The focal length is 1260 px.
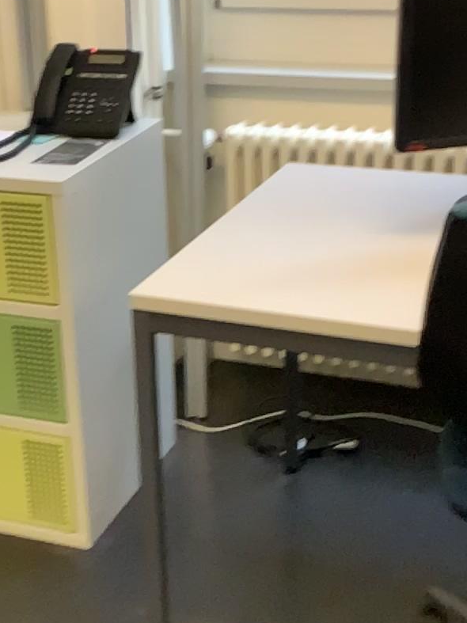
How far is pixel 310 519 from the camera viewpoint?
2748 mm

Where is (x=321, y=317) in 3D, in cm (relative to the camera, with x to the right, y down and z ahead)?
(13, 1, 190)

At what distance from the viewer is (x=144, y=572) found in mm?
2576

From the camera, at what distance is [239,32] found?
325 cm

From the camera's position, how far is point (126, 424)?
9.15 ft

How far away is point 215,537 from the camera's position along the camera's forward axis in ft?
8.81

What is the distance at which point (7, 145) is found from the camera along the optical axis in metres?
2.60

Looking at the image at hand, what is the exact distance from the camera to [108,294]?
2653 mm

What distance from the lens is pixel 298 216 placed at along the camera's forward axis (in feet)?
7.59

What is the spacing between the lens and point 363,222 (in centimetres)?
228
